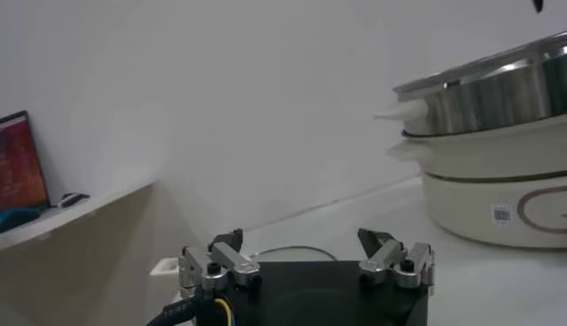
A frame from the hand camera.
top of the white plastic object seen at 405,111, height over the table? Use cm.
20 cm.
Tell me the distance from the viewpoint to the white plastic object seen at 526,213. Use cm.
30 cm.
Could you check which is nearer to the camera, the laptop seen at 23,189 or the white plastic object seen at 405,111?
The white plastic object.
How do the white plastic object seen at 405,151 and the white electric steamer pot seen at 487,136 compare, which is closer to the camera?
The white electric steamer pot.
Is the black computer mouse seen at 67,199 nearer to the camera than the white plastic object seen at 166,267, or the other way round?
The white plastic object.
